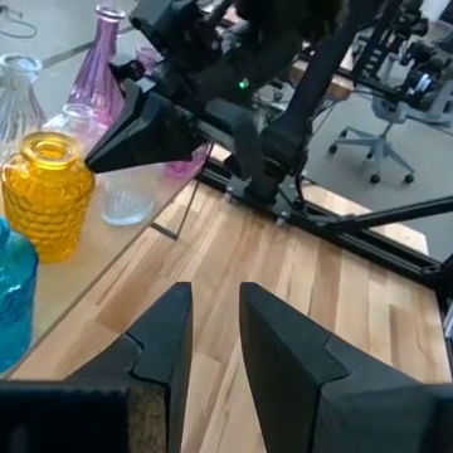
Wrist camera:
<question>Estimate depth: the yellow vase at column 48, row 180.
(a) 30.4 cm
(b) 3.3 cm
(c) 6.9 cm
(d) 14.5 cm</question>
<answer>a</answer>
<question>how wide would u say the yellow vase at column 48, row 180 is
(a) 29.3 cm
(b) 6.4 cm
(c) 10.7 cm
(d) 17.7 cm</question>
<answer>b</answer>
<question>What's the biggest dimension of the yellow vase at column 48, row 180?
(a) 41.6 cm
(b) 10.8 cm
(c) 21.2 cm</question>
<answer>b</answer>
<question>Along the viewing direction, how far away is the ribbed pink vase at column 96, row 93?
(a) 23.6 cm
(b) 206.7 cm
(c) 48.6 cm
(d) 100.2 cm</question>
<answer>c</answer>
